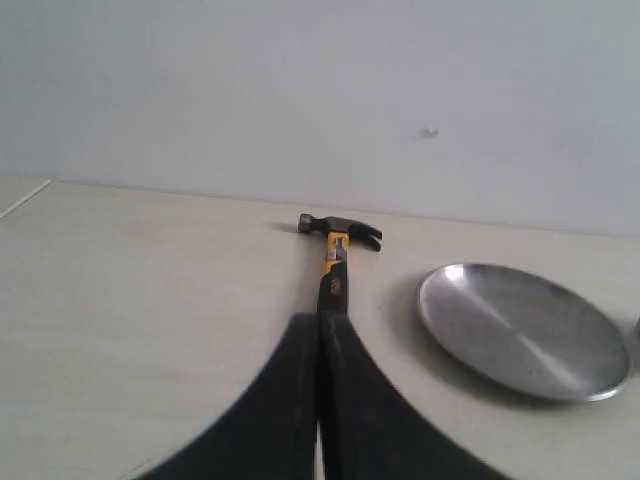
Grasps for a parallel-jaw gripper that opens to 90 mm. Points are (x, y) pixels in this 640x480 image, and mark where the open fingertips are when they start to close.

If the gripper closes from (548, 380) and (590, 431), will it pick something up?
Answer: Yes

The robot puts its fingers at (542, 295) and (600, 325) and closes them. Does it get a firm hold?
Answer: No

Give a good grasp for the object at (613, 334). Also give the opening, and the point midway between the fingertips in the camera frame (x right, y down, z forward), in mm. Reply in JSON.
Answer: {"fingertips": [[407, 286], [450, 303]], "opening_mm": 47, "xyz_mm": [117, 81, 521]}

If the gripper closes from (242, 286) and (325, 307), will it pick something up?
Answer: No

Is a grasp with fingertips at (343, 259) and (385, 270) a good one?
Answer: No

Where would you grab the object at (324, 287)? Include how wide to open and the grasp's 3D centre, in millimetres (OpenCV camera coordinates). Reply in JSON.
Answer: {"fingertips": [[314, 258], [356, 269]], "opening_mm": 50, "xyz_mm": [20, 52, 556]}

